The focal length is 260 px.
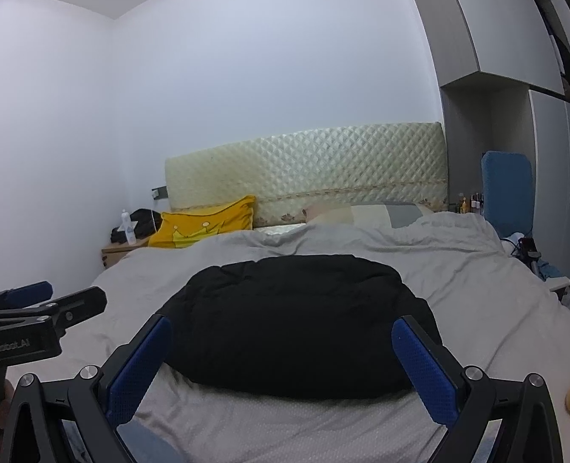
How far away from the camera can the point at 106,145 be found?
148.0 cm

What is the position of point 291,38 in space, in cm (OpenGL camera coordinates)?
(4.5, 116.2, -125.1)

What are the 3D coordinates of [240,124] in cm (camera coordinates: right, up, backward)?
(-26.3, 64.1, -145.1)

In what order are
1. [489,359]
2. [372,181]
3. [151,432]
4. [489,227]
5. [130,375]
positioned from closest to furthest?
[130,375] → [151,432] → [489,359] → [489,227] → [372,181]

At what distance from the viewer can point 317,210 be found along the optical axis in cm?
130.2

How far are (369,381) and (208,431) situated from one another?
0.266 meters

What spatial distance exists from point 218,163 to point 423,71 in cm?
137.4

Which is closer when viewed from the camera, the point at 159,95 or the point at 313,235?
the point at 313,235

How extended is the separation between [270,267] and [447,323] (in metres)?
0.418

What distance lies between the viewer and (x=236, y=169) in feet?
4.774

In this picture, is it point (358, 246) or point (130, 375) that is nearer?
point (130, 375)

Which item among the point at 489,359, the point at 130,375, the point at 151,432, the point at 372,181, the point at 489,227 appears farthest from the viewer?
the point at 372,181

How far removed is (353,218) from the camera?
3.722 ft

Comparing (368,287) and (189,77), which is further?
(189,77)

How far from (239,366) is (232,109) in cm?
145.0

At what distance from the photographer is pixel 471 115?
114.3 cm

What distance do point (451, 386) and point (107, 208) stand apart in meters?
1.943

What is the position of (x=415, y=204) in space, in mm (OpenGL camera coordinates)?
(633, 134, -1157)

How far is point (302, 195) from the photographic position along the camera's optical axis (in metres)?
1.436

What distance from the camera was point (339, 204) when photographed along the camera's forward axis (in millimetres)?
1331

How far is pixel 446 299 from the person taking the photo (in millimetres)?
556

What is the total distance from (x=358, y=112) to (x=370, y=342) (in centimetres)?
133.2

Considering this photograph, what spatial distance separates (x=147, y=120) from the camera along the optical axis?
152.3cm
